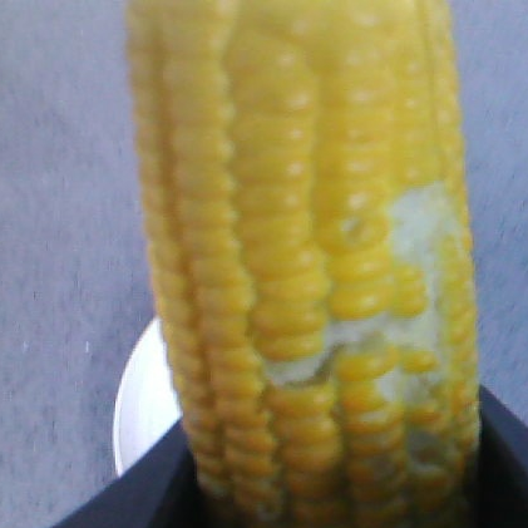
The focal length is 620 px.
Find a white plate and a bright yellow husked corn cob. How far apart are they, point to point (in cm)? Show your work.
White plate: pixel (146, 408), depth ≈ 35.6 cm
Bright yellow husked corn cob: pixel (299, 143), depth ≈ 7.5 cm
Offset across the image ≈ 13.9 cm
Depth offset = 35.6 − 7.5 = 28.1 cm
Straight-line distance = √(offset across the image² + depth offset²) = √(13.9² + 28.1²) = 31.3 cm
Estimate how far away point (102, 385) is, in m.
0.38
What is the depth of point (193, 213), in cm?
7.9
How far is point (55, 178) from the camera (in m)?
0.43
